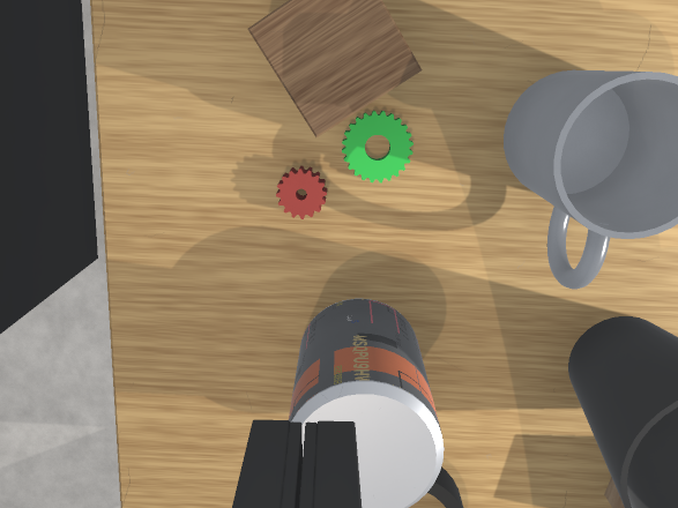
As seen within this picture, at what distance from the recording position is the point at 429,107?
344 millimetres

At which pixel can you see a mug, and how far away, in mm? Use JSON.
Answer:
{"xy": [612, 157], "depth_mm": 347}

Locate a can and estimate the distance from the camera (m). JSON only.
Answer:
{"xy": [375, 393], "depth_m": 0.274}

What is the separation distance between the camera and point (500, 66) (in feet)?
1.106

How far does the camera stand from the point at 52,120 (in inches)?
40.65

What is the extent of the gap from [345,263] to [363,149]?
0.071 metres

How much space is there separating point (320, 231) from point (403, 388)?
0.121 metres

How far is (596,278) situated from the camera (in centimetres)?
37.3

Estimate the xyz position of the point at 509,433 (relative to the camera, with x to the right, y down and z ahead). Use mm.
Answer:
(112, 117, 404)

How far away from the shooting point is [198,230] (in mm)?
366

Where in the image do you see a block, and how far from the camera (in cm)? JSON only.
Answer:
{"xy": [335, 47], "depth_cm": 28.0}

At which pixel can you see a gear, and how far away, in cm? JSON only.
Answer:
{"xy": [298, 200], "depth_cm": 34.7}

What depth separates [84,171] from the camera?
3.855ft

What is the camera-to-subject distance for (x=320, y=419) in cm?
27.8

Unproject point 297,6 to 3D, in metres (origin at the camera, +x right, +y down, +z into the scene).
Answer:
(-0.019, -0.111, 0.275)

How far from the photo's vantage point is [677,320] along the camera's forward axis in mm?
380
